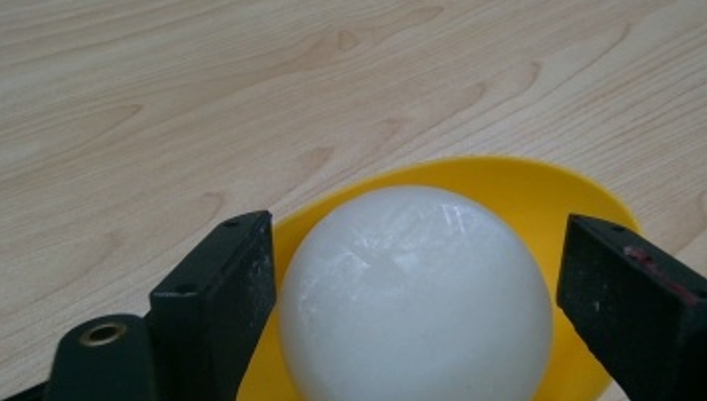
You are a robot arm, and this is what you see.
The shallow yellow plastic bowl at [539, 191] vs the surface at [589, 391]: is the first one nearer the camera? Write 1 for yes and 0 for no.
0
